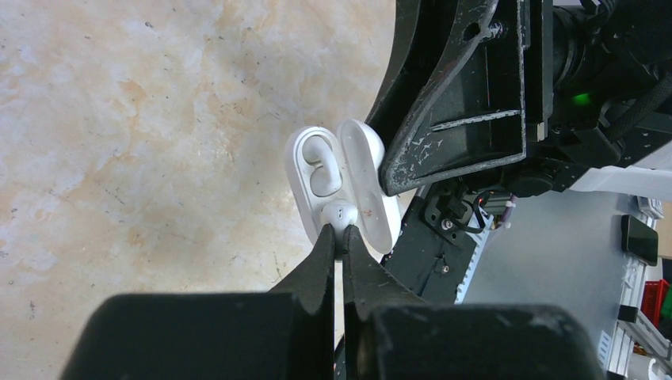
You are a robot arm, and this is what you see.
From the surface at (447, 79), how far is the surface at (252, 271)? 0.231 m
Compute the depth of the surface at (45, 286) in camera coordinates. 0.229 m
The surface at (406, 256) is further than the surface at (258, 77) by how much? 0.070 m
Let me check the distance from the surface at (406, 256) to the surface at (62, 171). 0.321 m
If I'm looking through this camera, how far away is the surface at (62, 171)? 0.239 m
Let me know the depth of the surface at (447, 79). 0.149 m
is the camera less than 0.2 m away from the surface at (252, 271) no
what's the real distance the surface at (45, 286) to the surface at (60, 181) 0.072 m
